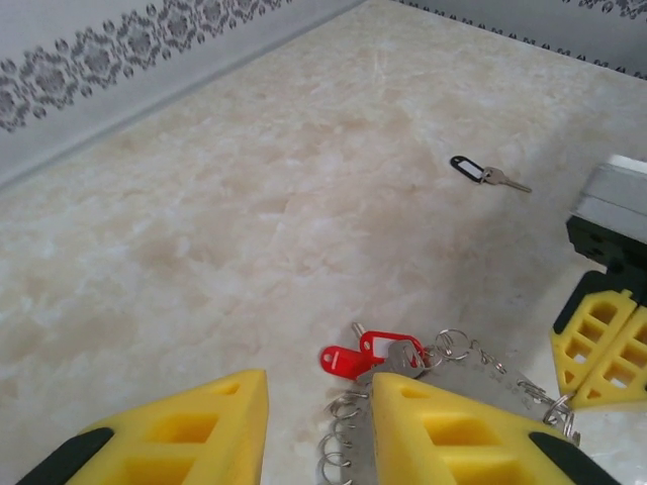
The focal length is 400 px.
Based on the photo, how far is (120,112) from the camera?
0.534 metres

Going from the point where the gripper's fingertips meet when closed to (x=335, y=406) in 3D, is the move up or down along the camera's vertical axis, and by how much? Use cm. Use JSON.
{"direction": "down", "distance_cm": 8.5}

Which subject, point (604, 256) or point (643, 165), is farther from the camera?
point (604, 256)

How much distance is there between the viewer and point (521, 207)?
0.405m

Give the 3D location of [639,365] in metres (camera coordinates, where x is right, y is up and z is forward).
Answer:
(0.153, -0.057, 0.186)

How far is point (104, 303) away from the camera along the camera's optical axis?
35.4 centimetres

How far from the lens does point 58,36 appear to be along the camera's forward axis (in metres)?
0.446

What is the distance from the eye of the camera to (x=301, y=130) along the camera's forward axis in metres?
0.496

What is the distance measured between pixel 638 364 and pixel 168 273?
0.346 metres

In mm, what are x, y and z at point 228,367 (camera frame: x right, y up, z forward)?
(-69, -96, 314)

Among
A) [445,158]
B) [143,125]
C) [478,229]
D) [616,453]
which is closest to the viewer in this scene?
[616,453]

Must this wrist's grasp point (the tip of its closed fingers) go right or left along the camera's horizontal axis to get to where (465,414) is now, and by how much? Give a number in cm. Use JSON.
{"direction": "right", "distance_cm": 2.6}

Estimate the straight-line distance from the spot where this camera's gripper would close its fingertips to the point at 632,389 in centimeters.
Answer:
17.2

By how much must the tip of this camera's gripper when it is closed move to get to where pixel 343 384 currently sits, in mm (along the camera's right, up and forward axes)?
(19, -71, 209)

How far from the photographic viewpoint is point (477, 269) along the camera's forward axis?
0.362 m

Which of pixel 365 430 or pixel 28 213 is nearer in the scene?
pixel 365 430

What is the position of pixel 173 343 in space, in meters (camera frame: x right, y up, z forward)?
(-0.119, -0.081, 0.329)

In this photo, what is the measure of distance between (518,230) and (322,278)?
0.198m

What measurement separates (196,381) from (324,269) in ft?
0.472

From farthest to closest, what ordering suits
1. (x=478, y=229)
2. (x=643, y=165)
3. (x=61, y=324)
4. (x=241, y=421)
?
(x=478, y=229) > (x=61, y=324) > (x=643, y=165) > (x=241, y=421)

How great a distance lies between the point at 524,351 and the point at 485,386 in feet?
0.297

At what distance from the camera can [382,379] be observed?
85 millimetres

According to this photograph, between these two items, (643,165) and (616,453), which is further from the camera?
(616,453)

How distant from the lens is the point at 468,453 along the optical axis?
5.9 cm

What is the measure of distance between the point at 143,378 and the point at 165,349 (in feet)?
0.089

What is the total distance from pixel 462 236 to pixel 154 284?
295mm

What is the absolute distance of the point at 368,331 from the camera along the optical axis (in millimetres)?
324
